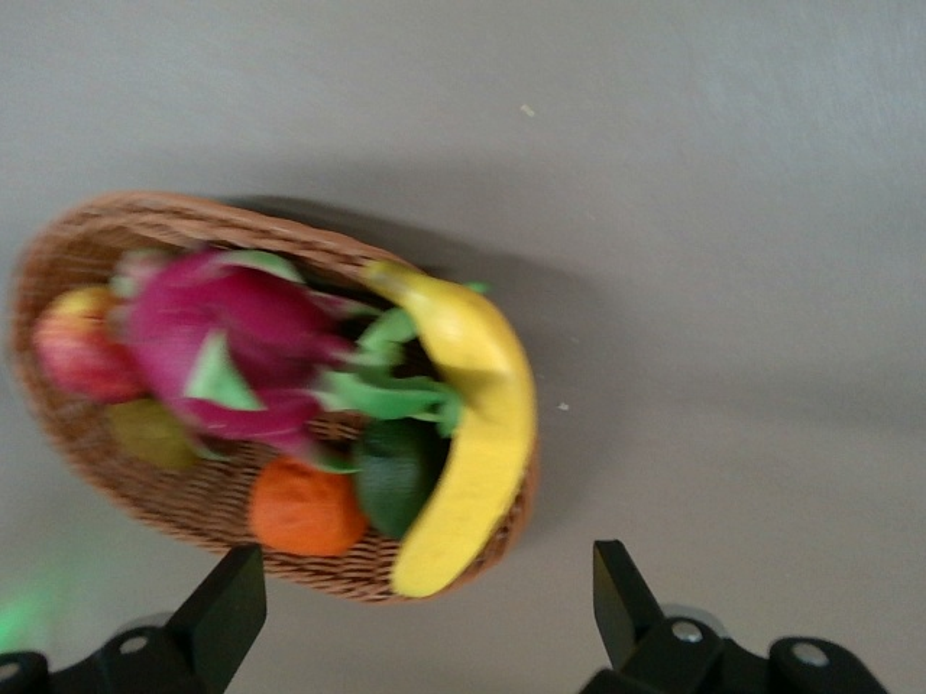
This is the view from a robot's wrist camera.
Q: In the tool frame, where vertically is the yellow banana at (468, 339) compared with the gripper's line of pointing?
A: Up: 54mm
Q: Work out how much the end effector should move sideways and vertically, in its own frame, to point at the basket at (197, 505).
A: Left: 182mm, then down: 81mm
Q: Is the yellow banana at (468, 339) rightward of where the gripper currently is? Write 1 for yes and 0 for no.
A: 1
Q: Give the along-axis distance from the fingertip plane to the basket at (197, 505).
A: ~234mm
